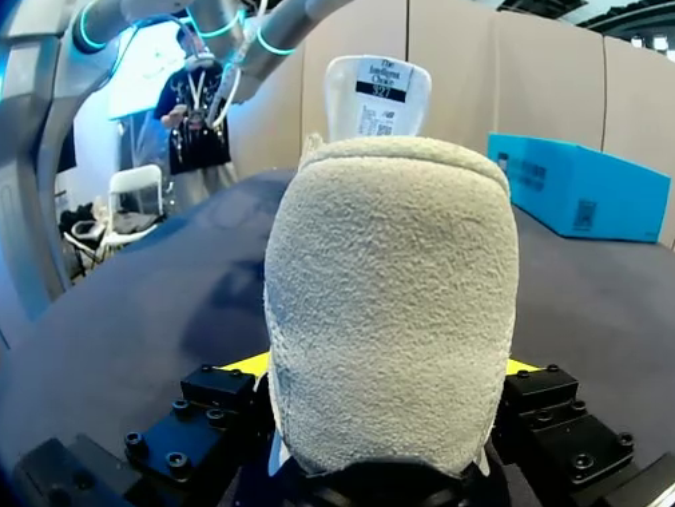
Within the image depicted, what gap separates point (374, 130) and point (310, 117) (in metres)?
1.833

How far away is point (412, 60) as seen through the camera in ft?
4.314

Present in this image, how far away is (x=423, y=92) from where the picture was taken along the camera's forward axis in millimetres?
146

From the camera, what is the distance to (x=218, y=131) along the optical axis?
1.381 meters

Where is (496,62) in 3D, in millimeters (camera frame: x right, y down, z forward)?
(966, -1247, 1283)

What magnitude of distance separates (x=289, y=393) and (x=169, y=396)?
115 millimetres

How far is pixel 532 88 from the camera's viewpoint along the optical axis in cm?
125.6

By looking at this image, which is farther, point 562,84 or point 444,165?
point 562,84

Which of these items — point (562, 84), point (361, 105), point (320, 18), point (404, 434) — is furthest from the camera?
point (562, 84)

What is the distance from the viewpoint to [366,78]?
0.152 metres

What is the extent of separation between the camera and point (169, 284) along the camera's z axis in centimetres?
24.1

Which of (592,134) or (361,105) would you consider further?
(592,134)

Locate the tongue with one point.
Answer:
(376,96)

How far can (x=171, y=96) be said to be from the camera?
3.931 feet

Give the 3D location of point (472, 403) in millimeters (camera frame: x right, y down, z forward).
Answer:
(32, 38, 57)

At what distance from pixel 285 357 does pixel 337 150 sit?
0.178 ft

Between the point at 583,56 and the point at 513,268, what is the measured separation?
2.189 m

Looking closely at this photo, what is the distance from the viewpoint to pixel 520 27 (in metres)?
1.091
